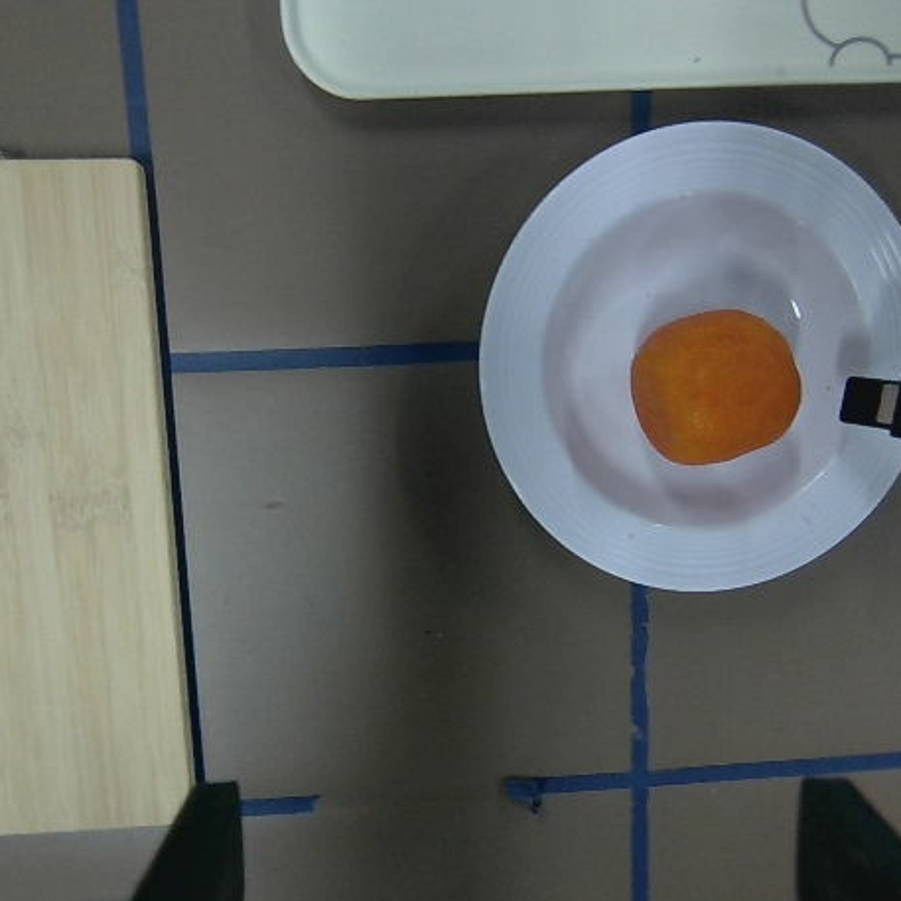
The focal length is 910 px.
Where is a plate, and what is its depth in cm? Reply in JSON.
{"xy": [704, 215], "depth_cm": 43.7}
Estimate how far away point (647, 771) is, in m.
0.506
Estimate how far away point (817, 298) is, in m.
0.452
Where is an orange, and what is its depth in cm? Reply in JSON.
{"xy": [714, 375], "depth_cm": 40.0}
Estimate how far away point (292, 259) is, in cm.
44.4
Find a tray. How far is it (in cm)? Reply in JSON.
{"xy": [359, 48], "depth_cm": 42.7}
